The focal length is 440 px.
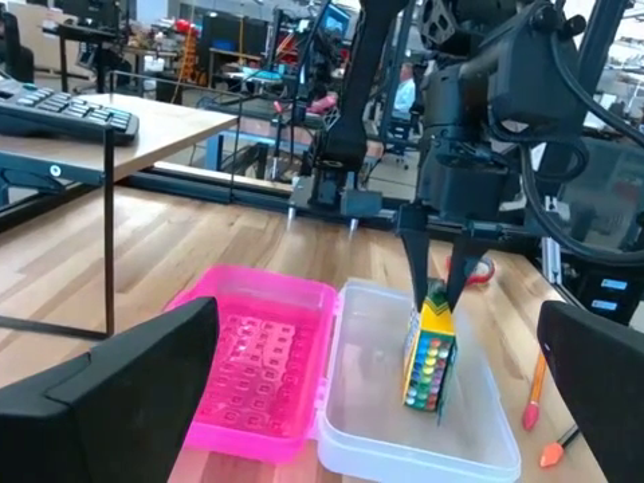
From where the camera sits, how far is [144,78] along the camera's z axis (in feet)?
12.075

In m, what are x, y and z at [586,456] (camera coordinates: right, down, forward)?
(0.207, 0.168, 0.322)

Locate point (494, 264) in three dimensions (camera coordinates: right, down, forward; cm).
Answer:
(27.4, 3.7, 67.2)

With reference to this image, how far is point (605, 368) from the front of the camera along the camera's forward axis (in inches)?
3.19

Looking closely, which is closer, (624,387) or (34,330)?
(624,387)

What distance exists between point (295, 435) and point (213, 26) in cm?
382.0

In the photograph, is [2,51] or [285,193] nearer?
[285,193]

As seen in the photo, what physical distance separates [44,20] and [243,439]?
425.3 cm

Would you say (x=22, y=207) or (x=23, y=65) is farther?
(x=23, y=65)

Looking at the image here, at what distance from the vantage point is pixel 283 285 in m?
0.469

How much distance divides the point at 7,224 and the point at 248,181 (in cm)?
37.6

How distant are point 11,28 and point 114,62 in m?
0.734

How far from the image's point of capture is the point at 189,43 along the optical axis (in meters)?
3.582

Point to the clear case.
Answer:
[420,430]

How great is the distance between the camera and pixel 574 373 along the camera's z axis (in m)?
0.090

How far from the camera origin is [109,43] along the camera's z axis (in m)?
3.564

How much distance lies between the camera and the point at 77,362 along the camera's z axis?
0.237ft

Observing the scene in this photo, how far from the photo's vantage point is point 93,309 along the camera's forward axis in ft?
1.336
